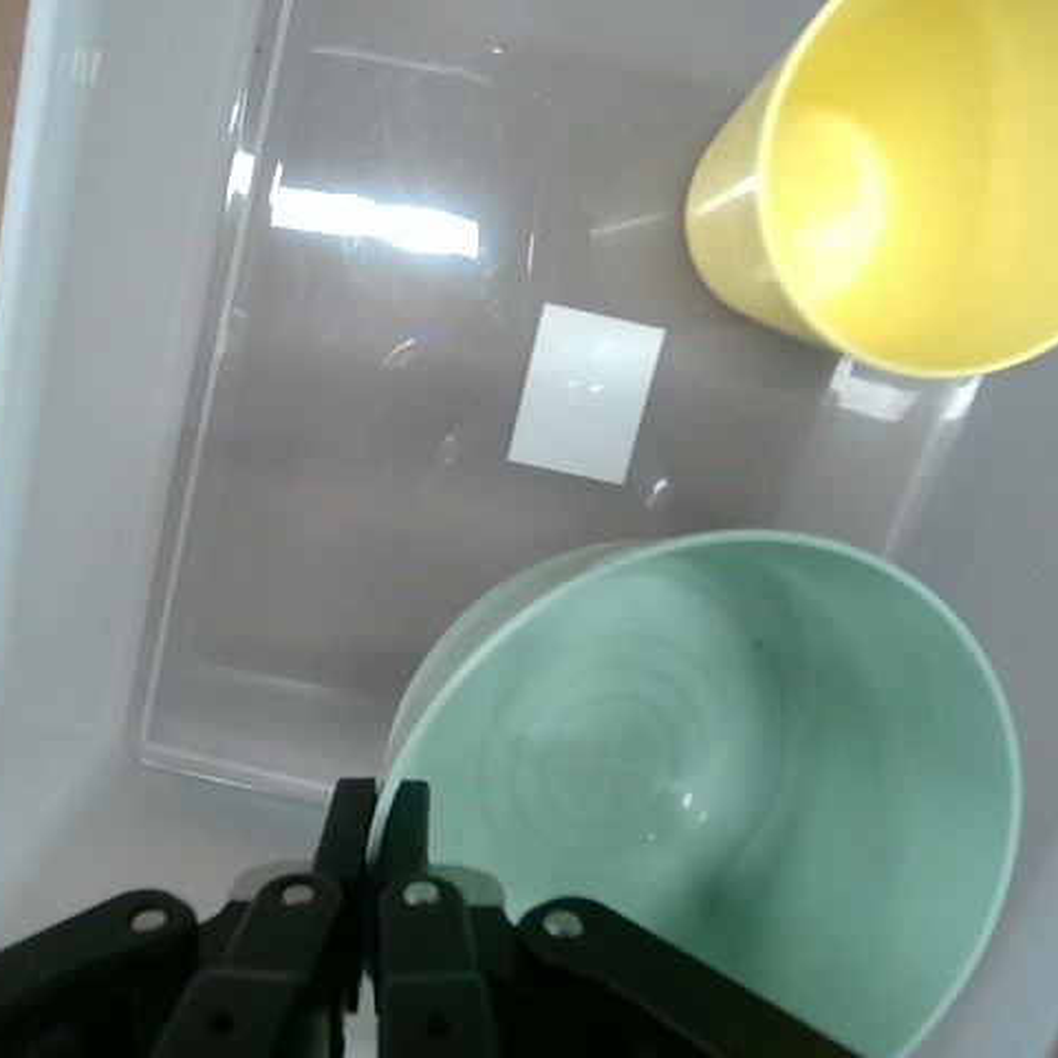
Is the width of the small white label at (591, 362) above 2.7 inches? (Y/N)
N.
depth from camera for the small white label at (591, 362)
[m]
0.246 meters.
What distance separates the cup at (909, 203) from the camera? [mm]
223 millimeters.
